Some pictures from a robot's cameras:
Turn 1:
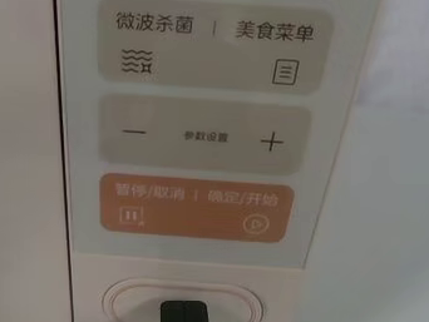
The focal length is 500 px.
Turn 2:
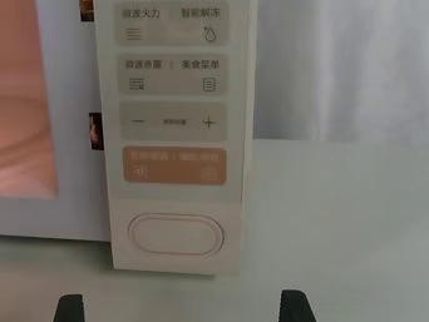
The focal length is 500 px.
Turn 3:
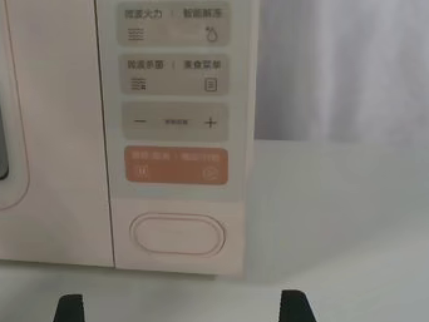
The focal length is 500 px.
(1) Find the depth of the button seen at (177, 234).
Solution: 29.9 centimetres
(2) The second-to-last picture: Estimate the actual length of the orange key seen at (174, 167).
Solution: 5.8 centimetres
